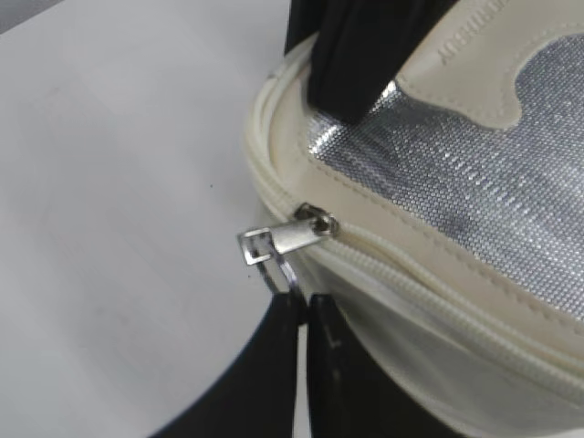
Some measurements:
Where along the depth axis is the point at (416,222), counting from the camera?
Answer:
115 millimetres
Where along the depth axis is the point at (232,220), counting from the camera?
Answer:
273 millimetres
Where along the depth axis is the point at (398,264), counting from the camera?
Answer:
106 millimetres
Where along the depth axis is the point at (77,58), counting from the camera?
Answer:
345 millimetres
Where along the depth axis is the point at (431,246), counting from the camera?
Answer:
111 millimetres
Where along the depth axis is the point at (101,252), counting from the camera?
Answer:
266 millimetres
